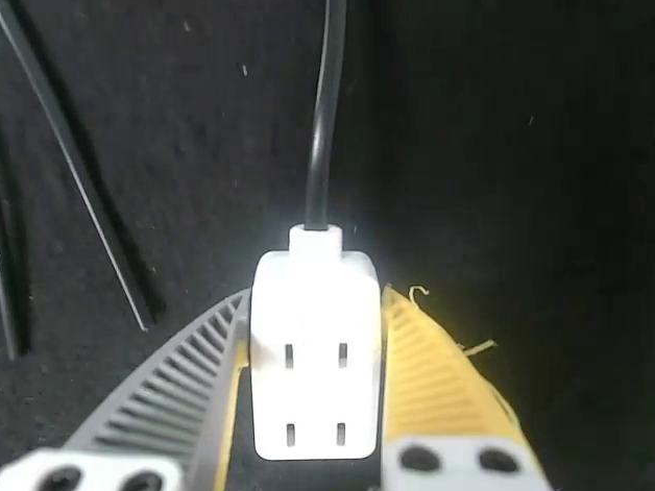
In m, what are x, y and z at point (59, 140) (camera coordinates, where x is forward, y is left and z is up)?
(0.137, 0.078, 0.031)

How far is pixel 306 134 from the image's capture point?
14.0 cm

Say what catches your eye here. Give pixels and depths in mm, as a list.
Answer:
- white socket (314, 351): 116 mm
- black cloth (517, 152): 144 mm

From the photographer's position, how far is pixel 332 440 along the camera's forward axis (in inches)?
4.98

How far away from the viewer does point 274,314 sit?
114 millimetres

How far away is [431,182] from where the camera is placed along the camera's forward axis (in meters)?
0.147

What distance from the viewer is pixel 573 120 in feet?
0.463

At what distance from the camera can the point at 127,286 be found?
155 mm

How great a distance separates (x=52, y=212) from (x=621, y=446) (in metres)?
0.219

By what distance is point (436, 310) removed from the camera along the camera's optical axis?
162 millimetres

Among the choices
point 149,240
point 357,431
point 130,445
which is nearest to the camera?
point 130,445

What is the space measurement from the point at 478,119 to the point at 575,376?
0.329ft

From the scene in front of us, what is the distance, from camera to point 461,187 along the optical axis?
147mm

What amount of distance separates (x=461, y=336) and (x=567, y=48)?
94mm

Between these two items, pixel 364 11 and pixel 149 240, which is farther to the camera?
pixel 149 240

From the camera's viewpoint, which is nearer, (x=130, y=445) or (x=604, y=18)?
(x=130, y=445)

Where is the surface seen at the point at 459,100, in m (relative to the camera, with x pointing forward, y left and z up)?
(0.138, -0.038, 0.042)

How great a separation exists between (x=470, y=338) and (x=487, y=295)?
0.055 feet
